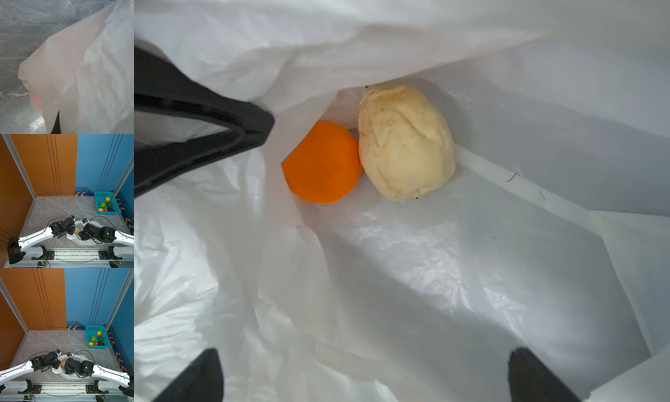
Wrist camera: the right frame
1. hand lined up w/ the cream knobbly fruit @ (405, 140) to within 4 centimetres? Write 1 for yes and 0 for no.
1
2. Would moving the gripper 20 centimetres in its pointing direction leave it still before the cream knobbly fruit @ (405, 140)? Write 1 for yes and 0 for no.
0
